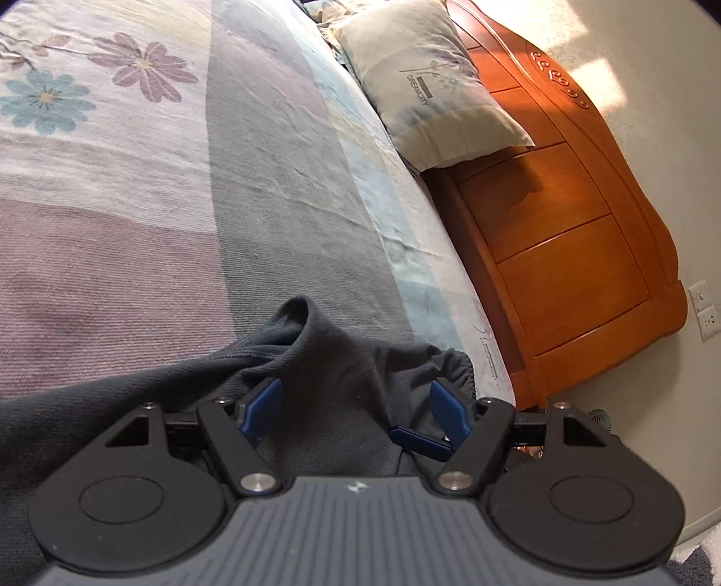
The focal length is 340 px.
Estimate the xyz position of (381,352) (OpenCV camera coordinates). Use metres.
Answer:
(0.021, 0.039, 0.273)

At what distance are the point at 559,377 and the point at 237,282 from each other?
798mm

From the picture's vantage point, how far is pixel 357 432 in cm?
22.0

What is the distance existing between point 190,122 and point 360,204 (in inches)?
9.68

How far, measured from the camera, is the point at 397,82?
0.744m

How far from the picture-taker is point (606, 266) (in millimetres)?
705

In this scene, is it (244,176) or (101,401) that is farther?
(244,176)

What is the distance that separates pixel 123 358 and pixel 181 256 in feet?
0.231

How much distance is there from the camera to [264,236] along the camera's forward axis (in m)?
0.233

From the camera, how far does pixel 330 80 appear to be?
59.8cm

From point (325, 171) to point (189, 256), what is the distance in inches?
9.45

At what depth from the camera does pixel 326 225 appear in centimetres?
31.6

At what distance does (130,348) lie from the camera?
0.406ft

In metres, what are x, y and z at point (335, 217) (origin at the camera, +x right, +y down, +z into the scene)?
(-0.021, -0.090, 0.340)

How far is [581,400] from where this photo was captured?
0.773m

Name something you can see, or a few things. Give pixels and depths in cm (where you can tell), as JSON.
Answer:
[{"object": "wall socket", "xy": [705, 310]}, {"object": "bedspread", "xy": [134, 180], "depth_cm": 15.5}, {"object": "pillow", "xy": [428, 85], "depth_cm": 71.3}, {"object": "orange wooden headboard", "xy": [576, 235], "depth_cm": 74.3}, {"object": "garment", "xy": [315, 360], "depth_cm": 19.7}]

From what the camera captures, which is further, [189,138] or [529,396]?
[529,396]

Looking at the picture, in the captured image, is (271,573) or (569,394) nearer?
(271,573)
